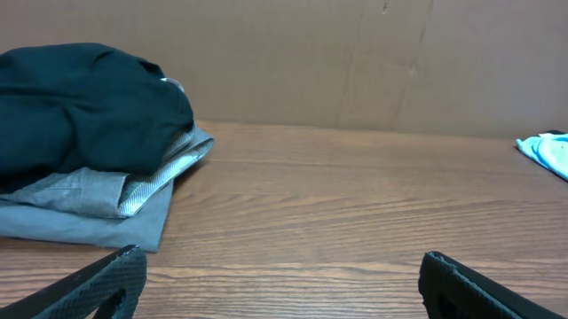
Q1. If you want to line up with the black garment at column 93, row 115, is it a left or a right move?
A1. Left

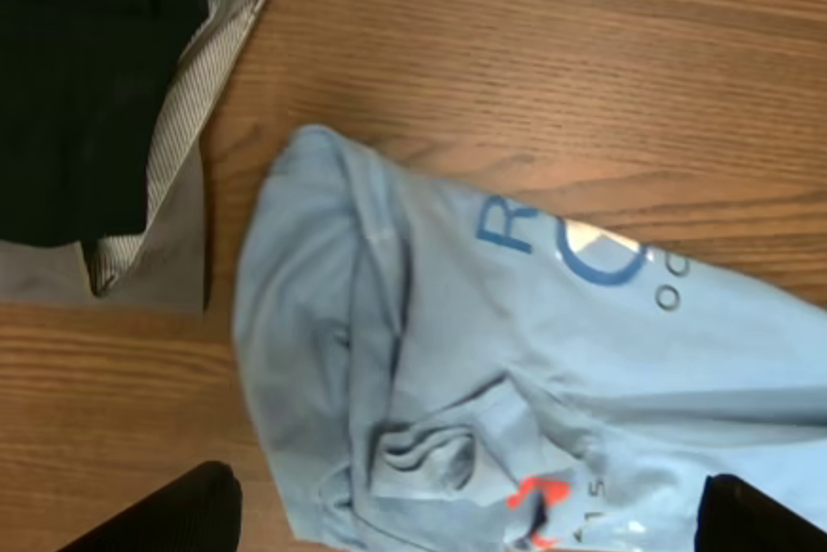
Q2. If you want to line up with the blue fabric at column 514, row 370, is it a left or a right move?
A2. Right

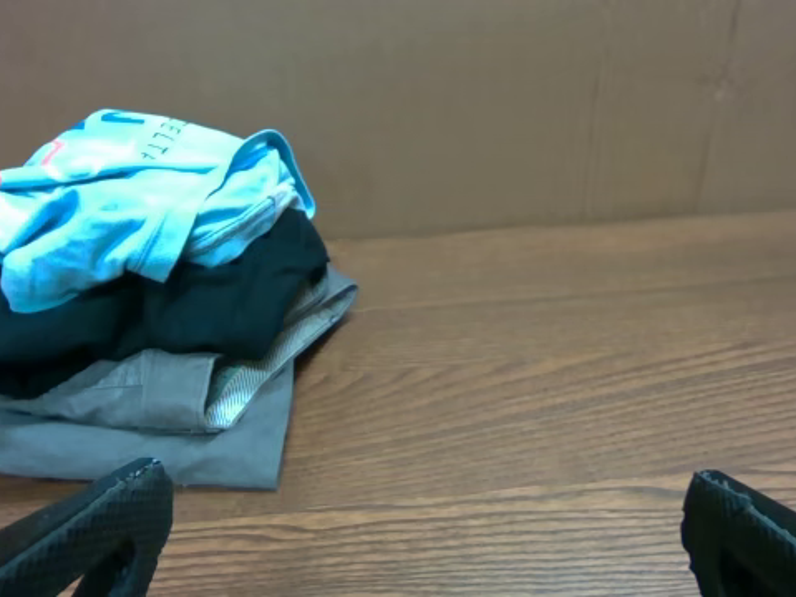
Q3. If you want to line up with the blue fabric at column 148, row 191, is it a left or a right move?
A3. Left

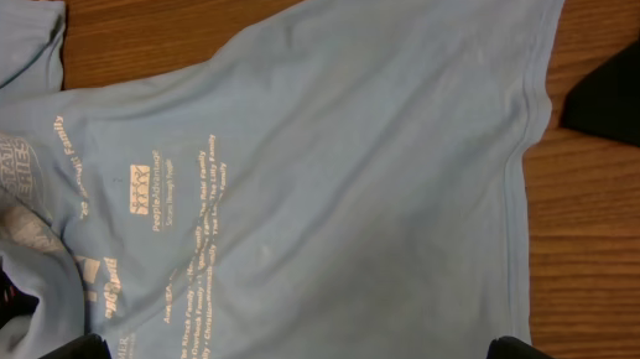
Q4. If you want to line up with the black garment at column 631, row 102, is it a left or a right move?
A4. Right

